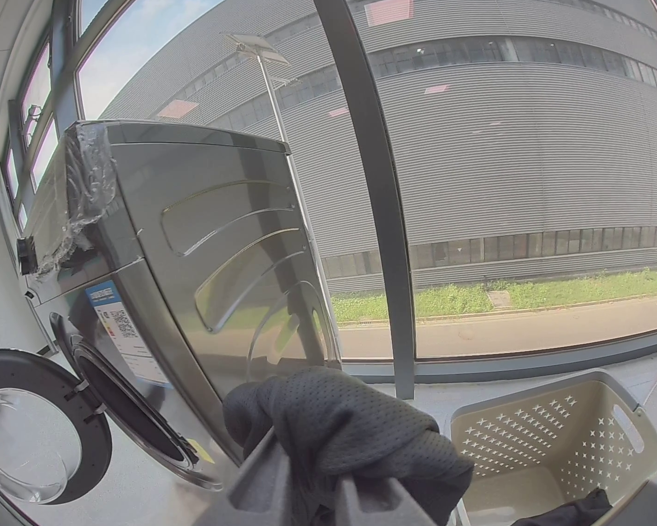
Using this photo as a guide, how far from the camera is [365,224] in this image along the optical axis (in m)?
0.75

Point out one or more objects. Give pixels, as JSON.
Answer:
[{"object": "cloth", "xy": [344, 428]}, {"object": "basket", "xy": [557, 437]}]

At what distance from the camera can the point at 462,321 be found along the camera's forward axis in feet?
2.59

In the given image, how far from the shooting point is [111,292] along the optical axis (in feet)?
0.48

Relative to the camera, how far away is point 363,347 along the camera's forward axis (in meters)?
0.92

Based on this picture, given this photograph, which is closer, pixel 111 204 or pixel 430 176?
pixel 111 204

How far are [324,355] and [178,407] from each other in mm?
344

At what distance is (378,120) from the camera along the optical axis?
1.725ft

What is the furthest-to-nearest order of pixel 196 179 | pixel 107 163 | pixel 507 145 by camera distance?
pixel 507 145 → pixel 196 179 → pixel 107 163

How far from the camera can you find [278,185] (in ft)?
1.36

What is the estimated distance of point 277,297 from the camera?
1.164 ft

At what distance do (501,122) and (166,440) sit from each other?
1198mm

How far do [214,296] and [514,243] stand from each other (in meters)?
0.83

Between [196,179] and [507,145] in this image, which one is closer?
[196,179]

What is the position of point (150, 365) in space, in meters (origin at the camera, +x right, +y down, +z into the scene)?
(-0.159, 0.089, 0.170)

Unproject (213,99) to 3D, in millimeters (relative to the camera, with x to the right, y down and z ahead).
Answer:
(-385, -587, 717)

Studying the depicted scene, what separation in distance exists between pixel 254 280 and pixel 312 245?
228 mm

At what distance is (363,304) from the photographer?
84.6 centimetres
